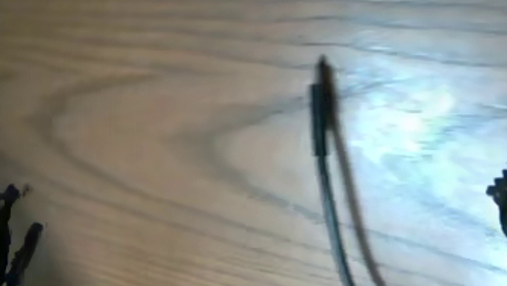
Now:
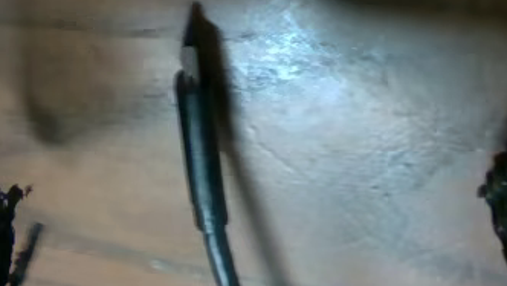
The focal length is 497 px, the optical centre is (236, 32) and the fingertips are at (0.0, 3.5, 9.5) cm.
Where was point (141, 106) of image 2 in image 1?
[293, 104]
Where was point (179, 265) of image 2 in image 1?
[304, 210]
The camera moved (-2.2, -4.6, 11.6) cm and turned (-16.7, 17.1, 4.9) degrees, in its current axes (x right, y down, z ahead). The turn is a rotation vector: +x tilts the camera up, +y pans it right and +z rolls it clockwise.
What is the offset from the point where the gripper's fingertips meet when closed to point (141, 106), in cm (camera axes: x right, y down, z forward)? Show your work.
In image 1: (293, 104)
Lens distortion: small
With the camera's turn undone = (293, 104) rotated by (16.7, -17.1, -4.9) degrees = (142, -42)
Shift in y = -42 − 106 = -148 px
Pixels from centre = -42 − 32 = -74 px
Depth = (focal length × move down − pixels from centre × move ahead) ÷ shift = (497 × (-4.6) − (-74) × 11.6) ÷ (-148) = (-2286.2 − (-858.4)) ÷ (-148) = -1427.8 ÷ (-148) = 9.6 cm
Right of the camera = (x − centre x) × depth ÷ focal length = (141 − 236) × 9.6 ÷ 497 = -1.8 cm
Down from the camera = (y − centre y) × depth ÷ focal length = (106 − 32) × 9.6 ÷ 497 = 1.4 cm
Offset = (right, down, depth) − fingertips = (-1.8, 1.4, 9.6) − (0.0, 3.5, 9.5) = (-1.8, -2.1, 0.1) cm
Between the fingers? maybe
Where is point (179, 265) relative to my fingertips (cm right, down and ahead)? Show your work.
In image 1: (304, 210)
Lens distortion: small
With the camera's turn undone = (304, 210) rotated by (16.7, -17.1, -4.9) degrees = (162, 58)
Shift in y = 58 − 265 = -207 px
Pixels from centre = 58 − 32 = 26 px
Depth = (focal length × move down − pixels from centre × move ahead) ÷ shift = (497 × (-4.6) − 26 × 11.6) ÷ (-207) = (-2286.2 − 301.6) ÷ (-207) = -2587.8 ÷ (-207) = 12.5 cm
Right of the camera = (x − centre x) × depth ÷ focal length = (179 − 236) × 12.5 ÷ 497 = -1.4 cm
Down from the camera = (y − centre y) × depth ÷ focal length = (265 − 32) × 12.5 ÷ 497 = 5.9 cm
Offset = (right, down, depth) − fingertips = (-1.4, 5.9, 12.5) − (0.0, 3.5, 9.5) = (-1.4, 2.4, 3.0) cm
Between the fingers? no
